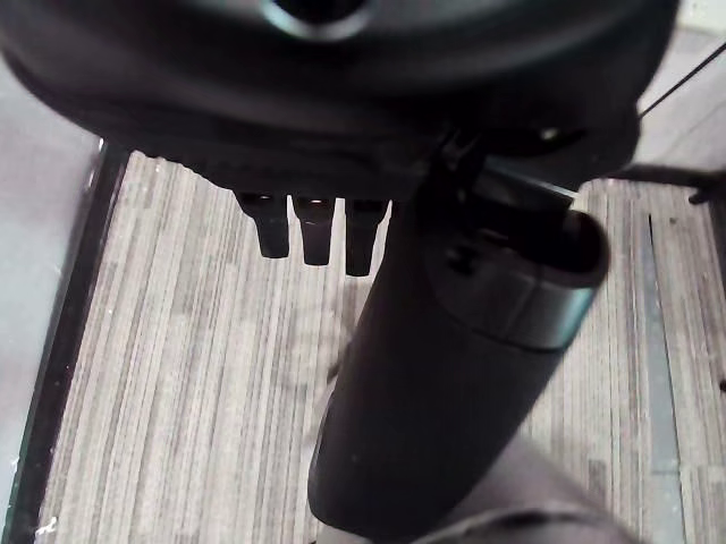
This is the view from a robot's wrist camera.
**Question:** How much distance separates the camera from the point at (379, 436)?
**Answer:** It's roughly 7.7 centimetres from the lens.

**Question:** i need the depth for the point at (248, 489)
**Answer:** 55.6 centimetres.

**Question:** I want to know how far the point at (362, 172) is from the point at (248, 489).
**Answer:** ~63.7 centimetres

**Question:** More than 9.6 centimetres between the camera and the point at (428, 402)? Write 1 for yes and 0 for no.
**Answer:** 0

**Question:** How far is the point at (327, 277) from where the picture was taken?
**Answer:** About 64.5 centimetres.

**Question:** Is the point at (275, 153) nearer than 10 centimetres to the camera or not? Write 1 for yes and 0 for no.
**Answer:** 1

